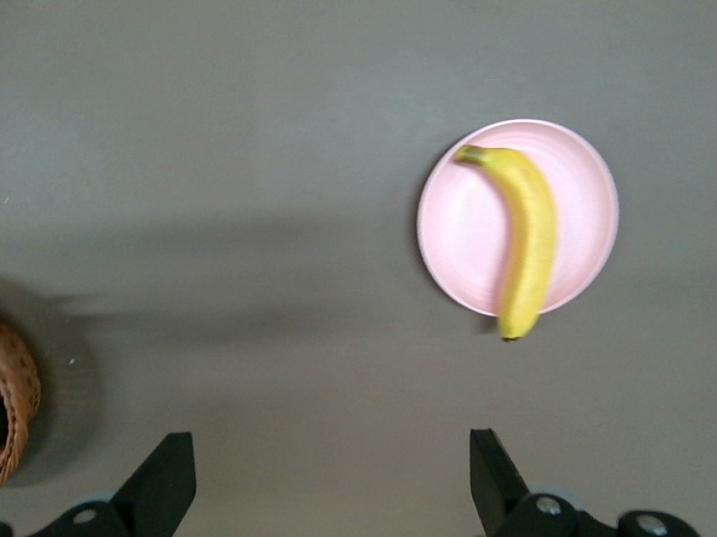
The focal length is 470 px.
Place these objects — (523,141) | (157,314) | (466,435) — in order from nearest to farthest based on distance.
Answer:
1. (523,141)
2. (157,314)
3. (466,435)

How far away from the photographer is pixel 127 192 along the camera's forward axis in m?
0.474

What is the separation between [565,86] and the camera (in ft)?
1.504

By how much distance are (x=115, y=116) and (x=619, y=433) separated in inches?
25.24

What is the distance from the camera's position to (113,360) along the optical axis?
0.509m

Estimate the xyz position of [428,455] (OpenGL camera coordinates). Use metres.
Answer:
(0.081, -0.214, -0.536)

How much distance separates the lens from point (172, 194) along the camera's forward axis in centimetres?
47.5

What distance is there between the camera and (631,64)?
0.455 metres

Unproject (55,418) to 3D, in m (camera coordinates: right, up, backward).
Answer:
(-0.338, -0.168, -0.522)

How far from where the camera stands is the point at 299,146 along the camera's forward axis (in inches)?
18.38

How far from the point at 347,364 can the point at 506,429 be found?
0.198 meters

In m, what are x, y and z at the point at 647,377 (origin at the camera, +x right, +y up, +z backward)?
(0.325, -0.123, -0.521)

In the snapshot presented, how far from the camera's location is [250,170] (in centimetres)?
47.1

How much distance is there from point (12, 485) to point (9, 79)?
444mm

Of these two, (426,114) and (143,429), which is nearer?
(426,114)

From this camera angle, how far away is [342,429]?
0.529 meters

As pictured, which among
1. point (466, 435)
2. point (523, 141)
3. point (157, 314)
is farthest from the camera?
point (466, 435)

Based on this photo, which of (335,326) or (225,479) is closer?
(335,326)

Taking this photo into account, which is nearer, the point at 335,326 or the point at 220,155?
the point at 220,155

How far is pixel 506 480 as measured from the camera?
115 mm

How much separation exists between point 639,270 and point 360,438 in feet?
1.167

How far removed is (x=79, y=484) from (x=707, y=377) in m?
0.727

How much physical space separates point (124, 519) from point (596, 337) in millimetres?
511
